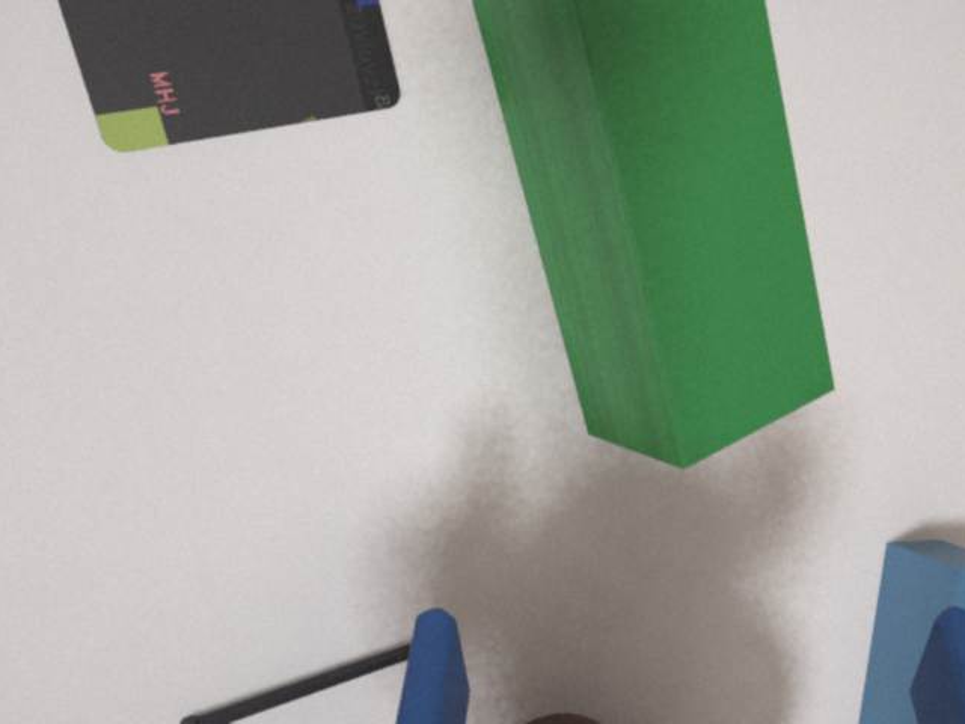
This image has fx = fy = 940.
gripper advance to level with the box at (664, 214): 0.078m
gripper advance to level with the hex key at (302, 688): 0.025m
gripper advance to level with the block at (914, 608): 0.087m
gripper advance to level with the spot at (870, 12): 0.179m
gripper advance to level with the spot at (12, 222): 0.056m
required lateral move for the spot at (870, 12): right
